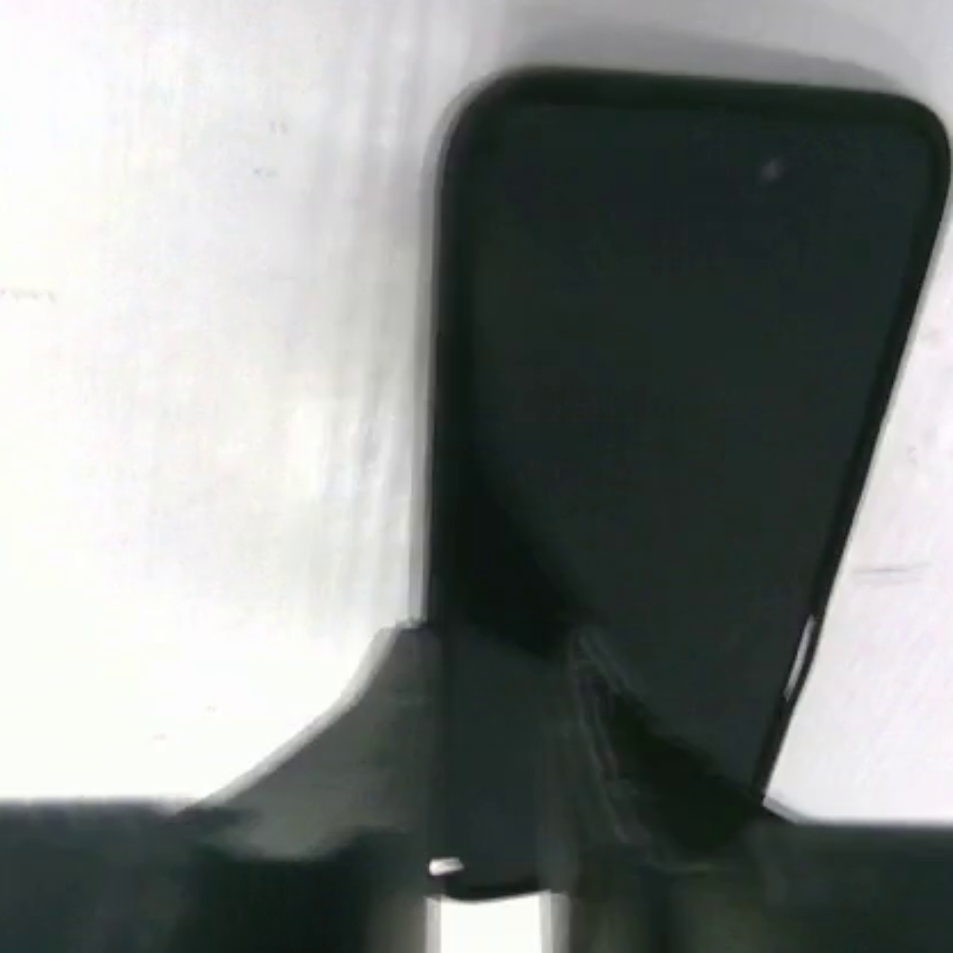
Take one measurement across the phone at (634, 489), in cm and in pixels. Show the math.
Physical size ≈ 7.8 cm
Edge pixels: (430, 479), (855, 501)
Size in pixels = sqrt((855 - 430)^2 + (501 - 479)^2) = 426 px
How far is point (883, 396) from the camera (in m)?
0.15
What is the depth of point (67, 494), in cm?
17.4
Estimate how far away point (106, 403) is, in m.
0.16
